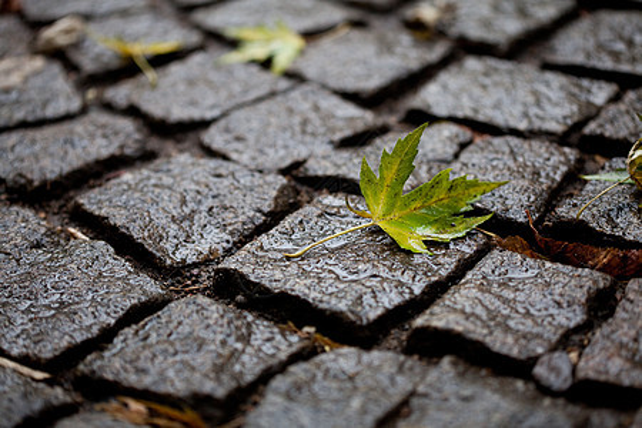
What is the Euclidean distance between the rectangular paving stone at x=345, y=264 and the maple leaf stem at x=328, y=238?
2 centimeters
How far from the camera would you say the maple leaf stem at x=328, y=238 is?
44 centimeters
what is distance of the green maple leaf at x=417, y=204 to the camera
43 centimeters
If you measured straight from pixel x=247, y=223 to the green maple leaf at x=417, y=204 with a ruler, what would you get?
10 centimeters
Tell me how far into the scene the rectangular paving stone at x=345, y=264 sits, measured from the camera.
42 centimeters
